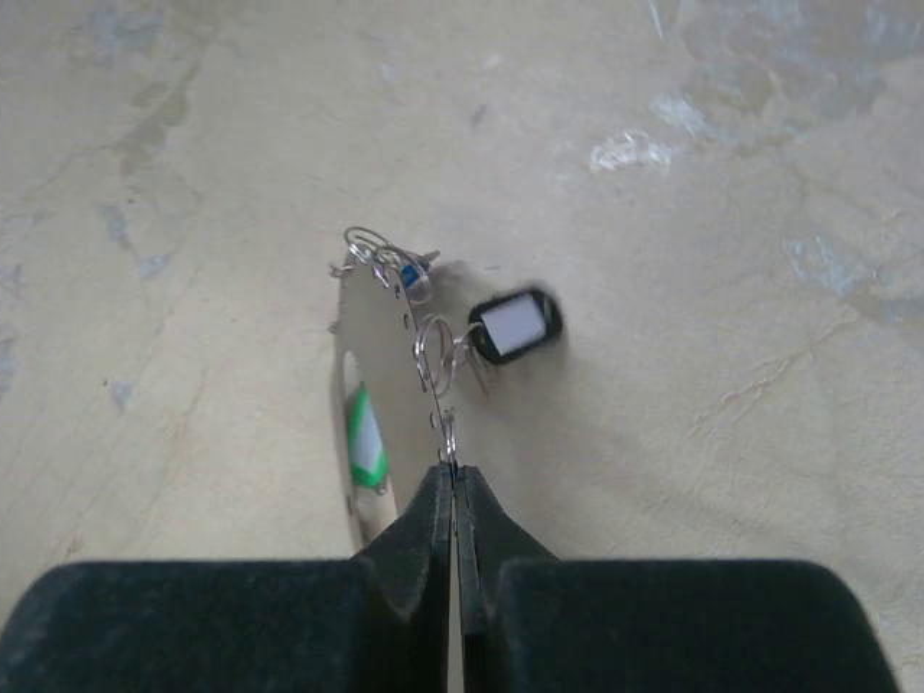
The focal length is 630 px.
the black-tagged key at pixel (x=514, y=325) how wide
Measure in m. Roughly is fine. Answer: 0.02 metres
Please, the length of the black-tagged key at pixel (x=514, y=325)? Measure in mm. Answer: 36 millimetres
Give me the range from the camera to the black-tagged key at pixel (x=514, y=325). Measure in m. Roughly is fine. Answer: 0.23 metres
